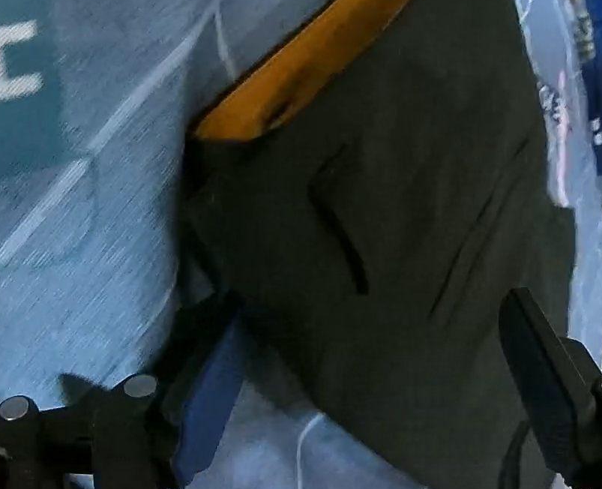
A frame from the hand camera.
Depth reading at the point at <125, 28>?

89 mm

Depth reading at the point at <4, 244>?

79 mm

Depth reading at the point at <519, 481>?

339 mm

Depth reading at the point at <95, 336>?

96 mm

Depth reading at the point at <61, 166>?

86 mm

Depth reading at the point at <226, 111>?

108 mm

